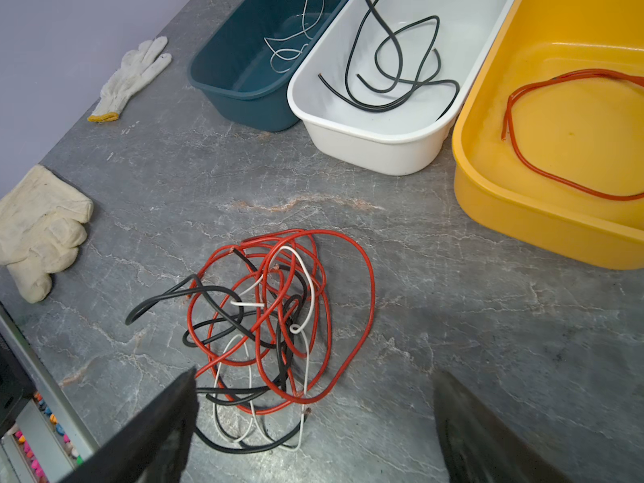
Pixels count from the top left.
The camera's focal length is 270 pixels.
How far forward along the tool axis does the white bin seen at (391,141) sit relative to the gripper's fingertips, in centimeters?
Approx. 15.7 cm.
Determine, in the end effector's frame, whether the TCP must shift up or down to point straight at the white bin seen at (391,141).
It's up in the gripper's frame.
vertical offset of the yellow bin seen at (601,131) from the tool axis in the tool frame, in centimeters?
It's 5.5 cm up.
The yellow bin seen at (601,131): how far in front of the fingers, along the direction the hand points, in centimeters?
About 18.1 cm along the axis.
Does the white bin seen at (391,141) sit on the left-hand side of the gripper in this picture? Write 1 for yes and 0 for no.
0
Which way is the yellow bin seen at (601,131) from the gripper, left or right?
Going by the photo, right.
